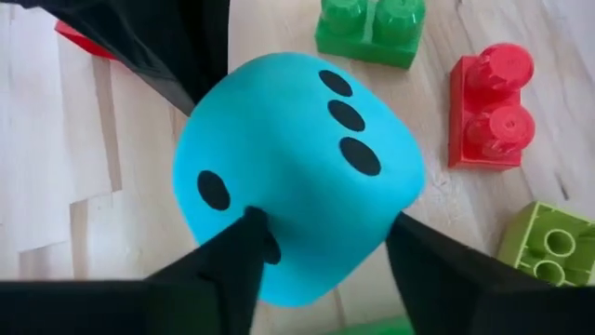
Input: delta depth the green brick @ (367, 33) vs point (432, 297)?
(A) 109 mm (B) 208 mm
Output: (A) 109 mm
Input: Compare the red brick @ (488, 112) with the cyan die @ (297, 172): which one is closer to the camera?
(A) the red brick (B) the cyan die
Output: (B) the cyan die
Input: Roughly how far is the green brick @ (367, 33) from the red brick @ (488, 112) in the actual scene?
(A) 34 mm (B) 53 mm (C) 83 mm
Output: (C) 83 mm
